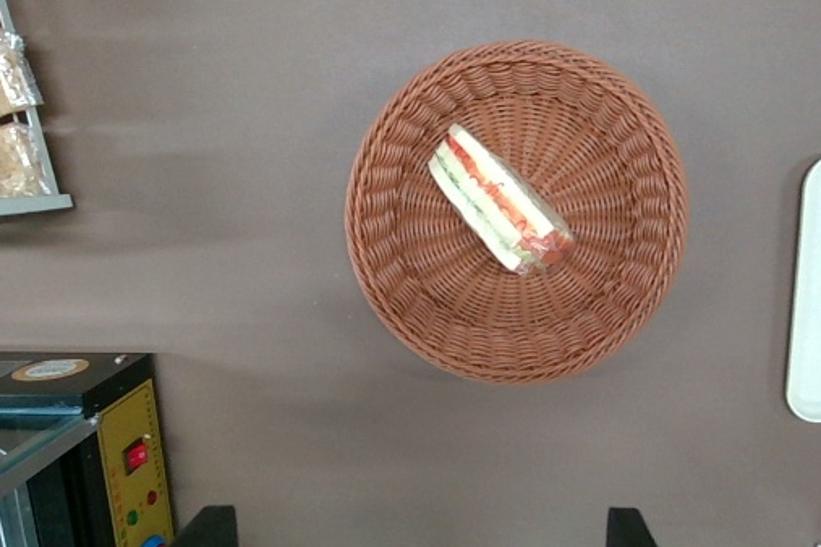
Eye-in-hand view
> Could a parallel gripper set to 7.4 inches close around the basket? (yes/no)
no
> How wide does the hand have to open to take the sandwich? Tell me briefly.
roughly 2.2 inches
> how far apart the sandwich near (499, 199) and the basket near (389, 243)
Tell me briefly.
Somewhere around 5.3 inches.
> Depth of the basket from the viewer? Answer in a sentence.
It's about 22.9 inches away.
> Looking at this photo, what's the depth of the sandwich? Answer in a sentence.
It's 19.3 inches away.
